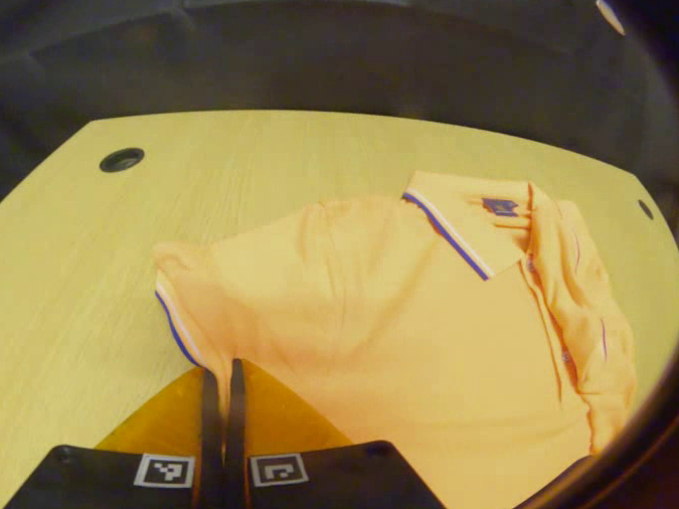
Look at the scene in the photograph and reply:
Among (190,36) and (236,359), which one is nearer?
(236,359)

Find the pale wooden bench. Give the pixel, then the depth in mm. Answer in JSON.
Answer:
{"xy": [30, 317], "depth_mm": 151}

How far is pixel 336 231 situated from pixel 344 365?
111mm

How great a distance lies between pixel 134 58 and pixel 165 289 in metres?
0.452

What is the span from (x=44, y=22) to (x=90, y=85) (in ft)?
0.593

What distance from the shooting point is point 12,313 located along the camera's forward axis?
5.80 inches

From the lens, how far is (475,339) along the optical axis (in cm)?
21.6

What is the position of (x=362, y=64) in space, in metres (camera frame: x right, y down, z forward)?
(0.059, -0.302, 0.396)

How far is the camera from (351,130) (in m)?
0.411

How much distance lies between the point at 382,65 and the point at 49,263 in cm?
50.1

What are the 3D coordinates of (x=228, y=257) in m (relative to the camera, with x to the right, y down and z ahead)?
(-0.072, 0.002, 0.203)

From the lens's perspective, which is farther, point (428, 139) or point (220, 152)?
point (428, 139)

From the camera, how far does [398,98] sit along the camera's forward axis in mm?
441

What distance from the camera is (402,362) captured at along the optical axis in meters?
0.194

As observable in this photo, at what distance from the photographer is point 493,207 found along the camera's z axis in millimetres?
301

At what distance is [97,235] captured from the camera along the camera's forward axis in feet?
0.724

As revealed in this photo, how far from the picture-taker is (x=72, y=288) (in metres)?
0.179

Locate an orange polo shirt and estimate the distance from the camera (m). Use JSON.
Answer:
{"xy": [383, 335], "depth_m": 0.201}

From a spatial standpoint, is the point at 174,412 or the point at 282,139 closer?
the point at 174,412
